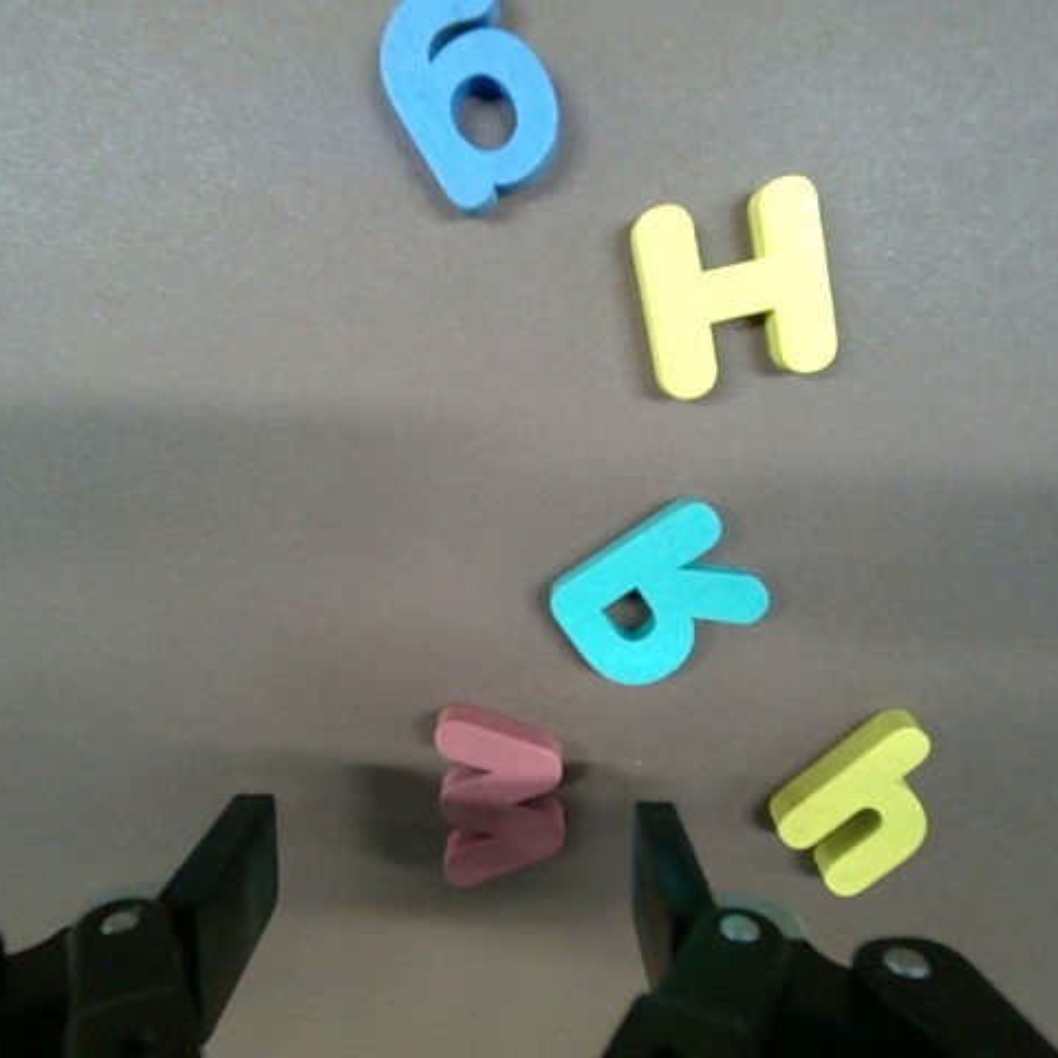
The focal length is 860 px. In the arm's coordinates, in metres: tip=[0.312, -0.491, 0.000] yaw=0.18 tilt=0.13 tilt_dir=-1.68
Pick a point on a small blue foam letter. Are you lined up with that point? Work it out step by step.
Small blue foam letter: pixel (444, 54)
Spot straight below the gripper: (455, 847)
Error right in the picture: about 0.002 m
Error up in the picture: about 0.142 m
Picture right, in the arm's axes = (cos(yaw), sin(yaw)) = (cos(0.18), sin(0.18)) = (0.984, 0.179)
Picture up, in the arm's axes = (-sin(yaw), cos(yaw)) = (-0.179, 0.984)
Move = error right * picture right + error up * picture up = 0.002 * (0.984, 0.179) + 0.142 * (-0.179, 0.984) = (-0.023, 0.140) m
Target = tip + move = (0.312, -0.491) + (-0.023, 0.140) = (0.289, -0.351) m
Distance to move = sqrt((-0.023)^2 + 0.140^2) = 0.142 m
Lined up (within 0.02 m)? 0.142 >= 0.02, so no
